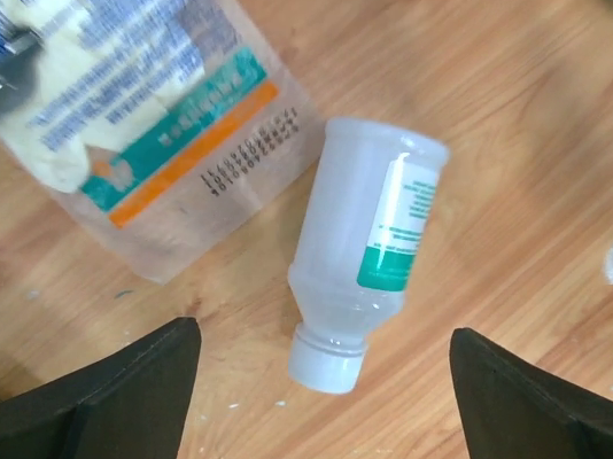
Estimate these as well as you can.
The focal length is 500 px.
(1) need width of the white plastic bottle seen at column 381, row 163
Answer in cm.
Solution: Best guess: 4.1cm.
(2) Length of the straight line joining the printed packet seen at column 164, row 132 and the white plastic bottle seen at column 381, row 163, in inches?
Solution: About 3.2in apart.
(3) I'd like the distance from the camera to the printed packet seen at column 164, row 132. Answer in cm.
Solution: Roughly 18.1cm from the viewpoint.
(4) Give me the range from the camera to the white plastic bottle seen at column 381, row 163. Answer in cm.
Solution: The camera is 16.3cm from the white plastic bottle seen at column 381, row 163.
